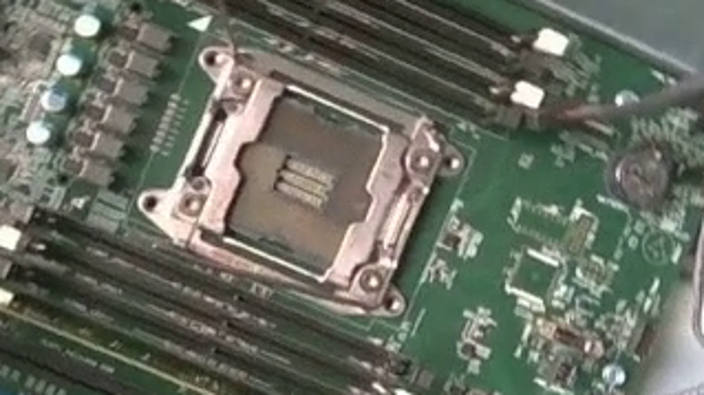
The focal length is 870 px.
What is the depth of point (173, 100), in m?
0.31
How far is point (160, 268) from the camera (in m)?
0.31
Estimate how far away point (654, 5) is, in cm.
28.0
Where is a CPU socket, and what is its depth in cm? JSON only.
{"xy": [299, 190], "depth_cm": 31.4}
